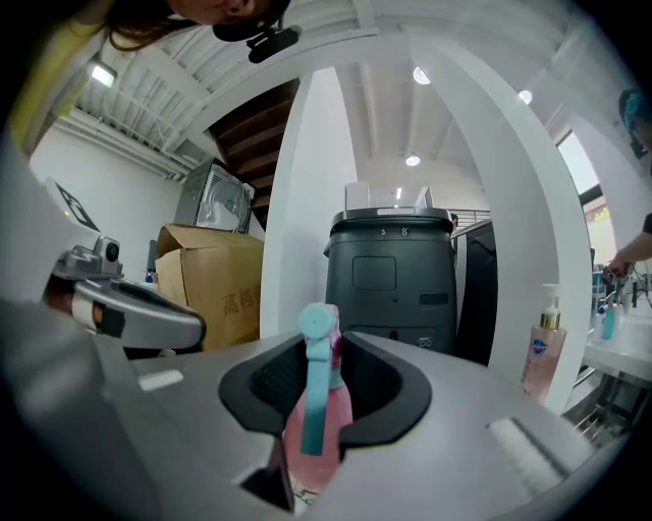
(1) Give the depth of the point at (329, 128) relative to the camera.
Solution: ~112.6 cm
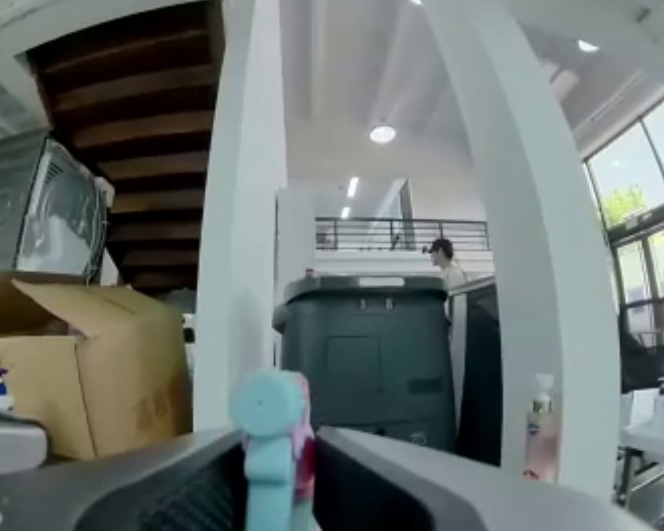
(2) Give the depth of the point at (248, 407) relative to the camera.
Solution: ~7.7 cm
